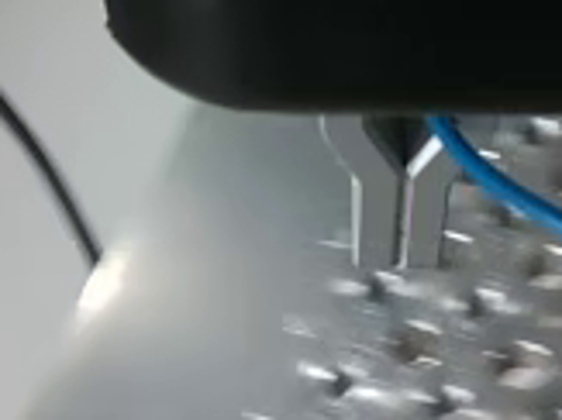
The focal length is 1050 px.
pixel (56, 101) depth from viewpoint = 30.2 cm
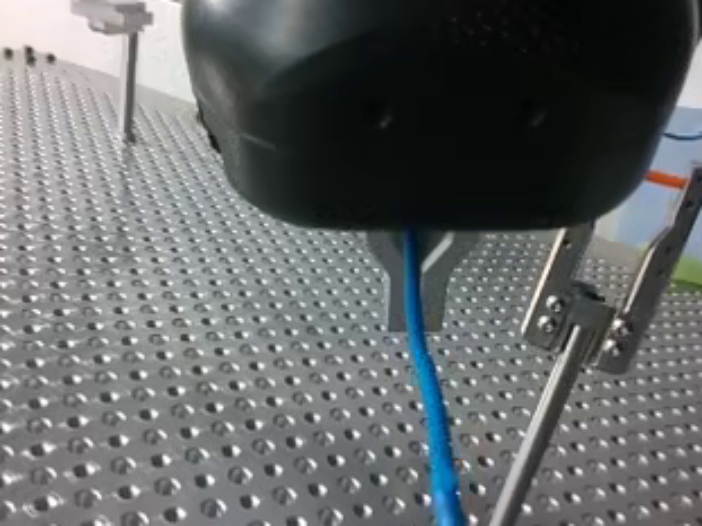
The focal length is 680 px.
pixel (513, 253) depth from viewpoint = 55.9 cm
